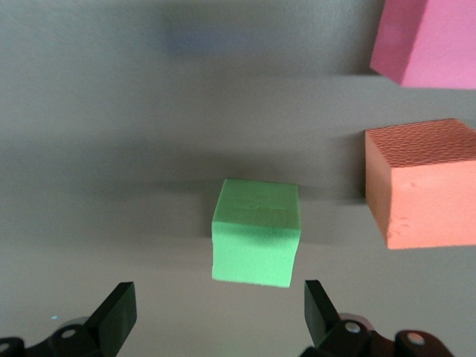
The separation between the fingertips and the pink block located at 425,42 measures 0.157 m.
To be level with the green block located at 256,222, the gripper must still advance 0.035 m.
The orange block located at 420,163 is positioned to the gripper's right.
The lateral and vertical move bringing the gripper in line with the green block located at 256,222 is 0.023 m to the right and 0.027 m up.
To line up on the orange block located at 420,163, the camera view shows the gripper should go up.
